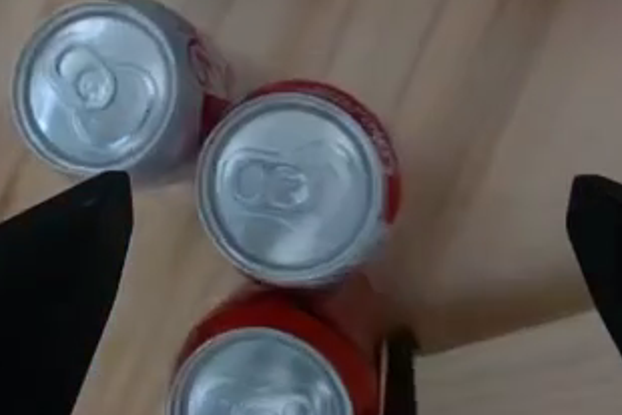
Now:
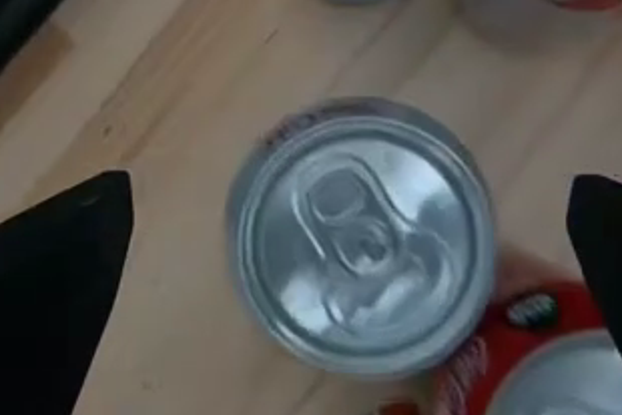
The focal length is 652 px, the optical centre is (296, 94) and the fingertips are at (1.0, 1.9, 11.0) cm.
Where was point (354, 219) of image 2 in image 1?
[82, 71]
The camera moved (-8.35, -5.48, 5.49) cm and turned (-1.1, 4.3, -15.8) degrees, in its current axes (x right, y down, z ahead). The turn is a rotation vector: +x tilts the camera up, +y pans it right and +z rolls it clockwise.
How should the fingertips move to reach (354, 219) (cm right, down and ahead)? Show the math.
Match in image 1: (82, 71)
Lens distortion: small
Without the rotation = (82, 71) rotated by (1.1, -4.3, 15.8) degrees = (43, -8)
Shift in x = 43 − 354 = -311 px
Pixels from centre = 43 − 296 = -253 px
Depth = (focal length × move right − pixels from centre × move ahead) / shift = (652 × (-8.35) − (-253) × 5.49) / (-311) = (-5444.2 − (-1388.97)) / (-311) = -4055.23 / (-311) = 13.0 cm
Right of the camera = (x − centre x) × depth / focal length = (354 − 296) × 13.0 / 652 = 1.2 cm
Down from the camera = (y − centre y) × depth / focal length = (219 − 94) × 13.0 / 652 = 2.5 cm
Offset = (right, down, depth) − fingertips = (1.2, 2.5, 13.0) − (1.0, 1.9, 11.0) = (0.2, 0.6, 2.0) cm
Between the fingers? no
